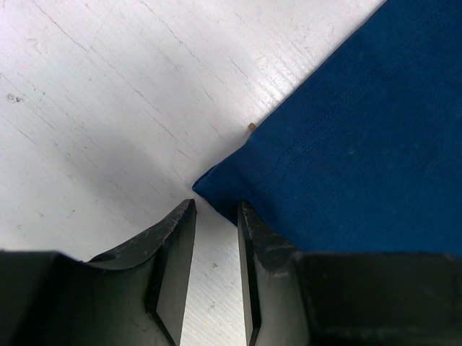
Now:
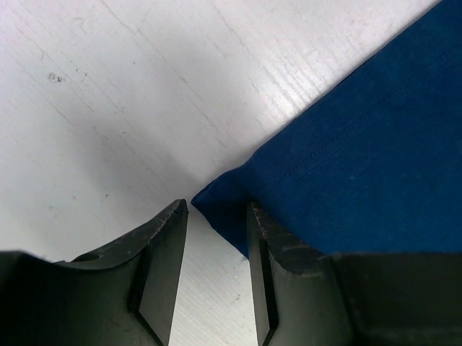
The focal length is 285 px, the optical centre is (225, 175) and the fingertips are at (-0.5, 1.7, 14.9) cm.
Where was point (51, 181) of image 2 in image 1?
[18, 199]
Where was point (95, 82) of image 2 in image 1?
[53, 100]
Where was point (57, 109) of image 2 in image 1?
[18, 128]
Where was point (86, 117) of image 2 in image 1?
[47, 134]
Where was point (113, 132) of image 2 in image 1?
[75, 148]
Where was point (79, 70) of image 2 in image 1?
[37, 89]
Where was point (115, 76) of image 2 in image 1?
[72, 94]
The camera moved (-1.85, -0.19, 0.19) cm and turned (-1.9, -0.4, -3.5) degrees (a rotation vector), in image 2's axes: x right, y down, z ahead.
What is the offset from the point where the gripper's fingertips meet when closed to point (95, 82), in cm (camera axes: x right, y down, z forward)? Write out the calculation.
In image 1: (53, 100)
Lens distortion: small
Without the rotation = (53, 100) rotated by (1.9, 0.4, 3.5) degrees = (59, 80)
Shift in x = 59 - 95 = -36 px
Pixels from centre = 59 - 225 = -166 px
Depth = (focal length · move right - pixels from centre · move ahead) / shift = (285 · (-1.85) - (-166) · 0.19) / (-36) = (-527.25 - (-31.54)) / (-36) = -495.71 / (-36) = 13.8 cm
Right of the camera = (x - centre x) · depth / focal length = (95 - 225) · 13.8 / 285 = -6.3 cm
Down from the camera = (y - centre y) · depth / focal length = (82 - 175) · 13.8 / 285 = -4.5 cm
From the fingertips = (right, down, depth) - fingertips = (-6.3, -4.5, 13.8) - (-0.5, 1.7, 14.9) = (-5.8, -6.2, -1.1) cm
Between the fingers? no
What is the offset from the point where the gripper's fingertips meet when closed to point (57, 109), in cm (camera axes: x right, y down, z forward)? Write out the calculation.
In image 1: (18, 128)
Lens distortion: small
Without the rotation = (18, 128) rotated by (1.9, 0.4, 3.5) degrees = (23, 106)
Shift in x = 23 - 57 = -34 px
Pixels from centre = 23 - 225 = -202 px
Depth = (focal length · move right - pixels from centre · move ahead) / shift = (285 · (-1.85) - (-202) · 0.19) / (-34) = (-527.25 - (-38.38)) / (-34) = -488.87 / (-34) = 14.4 cm
Right of the camera = (x - centre x) · depth / focal length = (57 - 225) · 14.4 / 285 = -8.5 cm
Down from the camera = (y - centre y) · depth / focal length = (109 - 175) · 14.4 / 285 = -3.3 cm
From the fingertips = (right, down, depth) - fingertips = (-8.5, -3.3, 14.4) - (-0.5, 1.7, 14.9) = (-8.0, -5.0, -0.5) cm
Between the fingers? no
